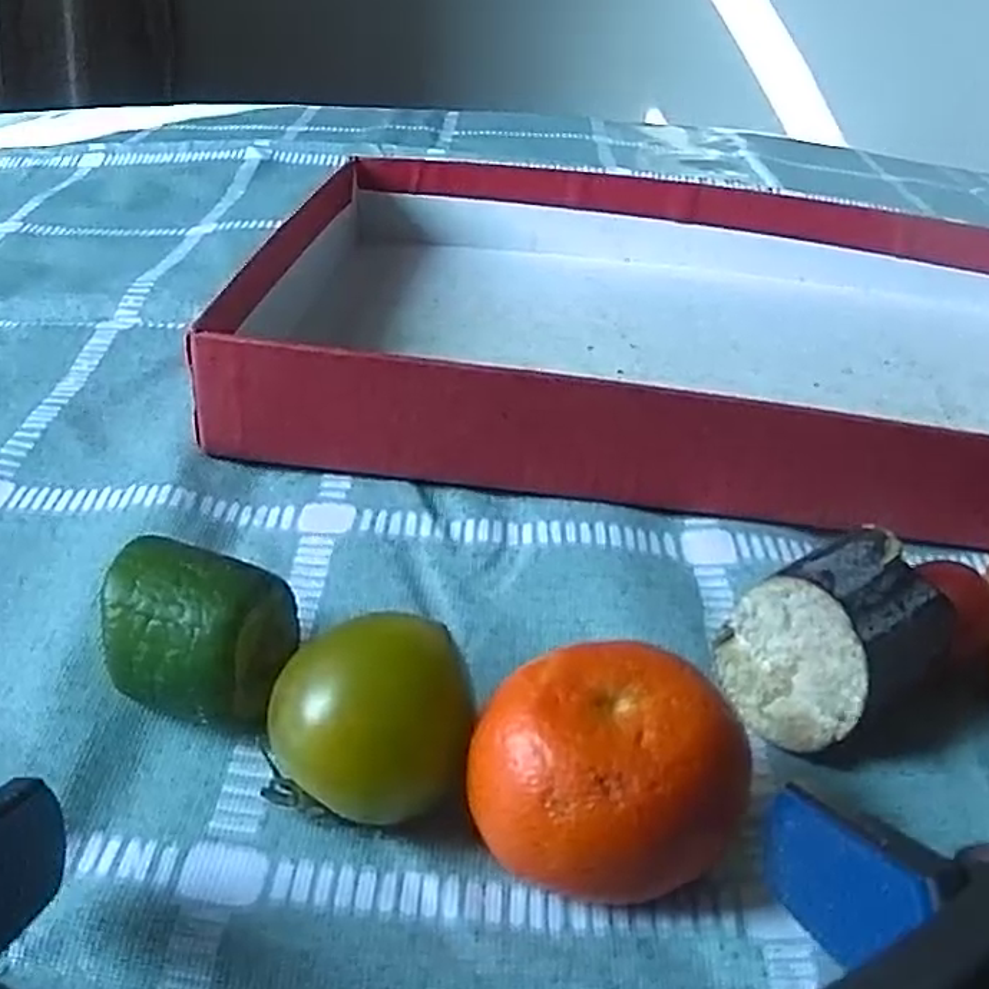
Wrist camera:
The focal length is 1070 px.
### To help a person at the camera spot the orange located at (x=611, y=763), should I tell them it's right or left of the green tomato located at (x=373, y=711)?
right

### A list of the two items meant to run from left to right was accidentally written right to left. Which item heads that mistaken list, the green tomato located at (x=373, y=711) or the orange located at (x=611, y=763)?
the orange

